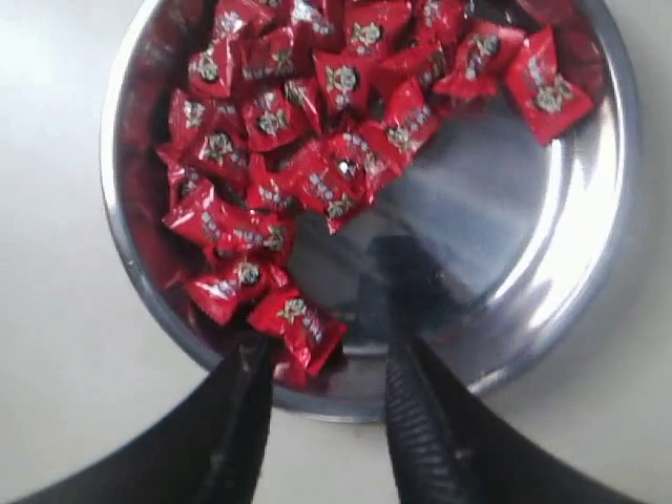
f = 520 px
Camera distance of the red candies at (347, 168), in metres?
0.241 m.
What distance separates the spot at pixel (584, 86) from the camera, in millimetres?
It's about 225 mm away.
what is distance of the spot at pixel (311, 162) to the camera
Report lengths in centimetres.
About 23.7 cm from the camera.
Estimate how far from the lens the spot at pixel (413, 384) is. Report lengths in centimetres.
9.2 cm or so.
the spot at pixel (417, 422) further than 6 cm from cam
yes
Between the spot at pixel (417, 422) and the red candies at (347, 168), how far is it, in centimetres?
They're about 16.4 cm apart.
